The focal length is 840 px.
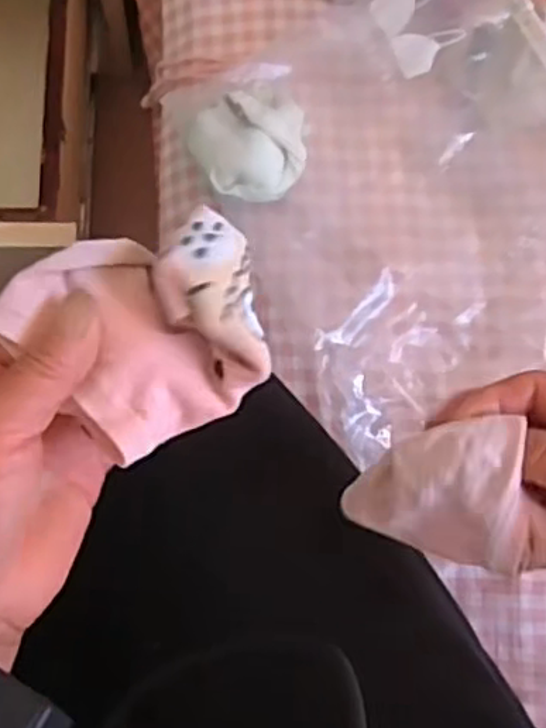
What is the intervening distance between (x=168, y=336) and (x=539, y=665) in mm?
340

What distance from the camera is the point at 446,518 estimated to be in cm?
34.8

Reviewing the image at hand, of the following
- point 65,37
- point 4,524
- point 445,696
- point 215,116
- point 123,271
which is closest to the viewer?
point 4,524

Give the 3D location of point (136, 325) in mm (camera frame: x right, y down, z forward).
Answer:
(-49, -14, 301)

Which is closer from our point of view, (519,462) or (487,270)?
(519,462)

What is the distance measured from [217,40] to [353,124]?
0.378 feet

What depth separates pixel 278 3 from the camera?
580mm

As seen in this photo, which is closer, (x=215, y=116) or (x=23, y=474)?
(x=23, y=474)

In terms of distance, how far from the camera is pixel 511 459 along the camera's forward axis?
332 millimetres

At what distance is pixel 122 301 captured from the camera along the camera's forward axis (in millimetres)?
301

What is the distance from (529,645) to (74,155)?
1.671 feet

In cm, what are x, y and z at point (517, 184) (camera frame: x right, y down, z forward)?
(16.0, -11.9, 55.9)

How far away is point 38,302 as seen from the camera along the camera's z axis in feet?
0.979

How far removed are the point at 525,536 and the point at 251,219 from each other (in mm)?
276

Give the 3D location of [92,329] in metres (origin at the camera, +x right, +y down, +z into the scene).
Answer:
(-0.064, -0.012, 0.295)

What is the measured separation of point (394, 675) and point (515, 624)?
14.5 cm

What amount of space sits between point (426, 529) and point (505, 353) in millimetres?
212

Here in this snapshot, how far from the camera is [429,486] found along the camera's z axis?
1.119 ft

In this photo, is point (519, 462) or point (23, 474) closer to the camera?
point (23, 474)

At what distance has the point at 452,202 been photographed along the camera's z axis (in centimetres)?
55.6

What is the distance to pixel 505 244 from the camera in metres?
0.552

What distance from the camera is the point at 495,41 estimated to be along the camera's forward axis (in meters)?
0.543

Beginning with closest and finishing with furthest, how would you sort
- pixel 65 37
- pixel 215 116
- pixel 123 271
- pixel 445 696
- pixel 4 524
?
pixel 4 524 → pixel 123 271 → pixel 445 696 → pixel 215 116 → pixel 65 37
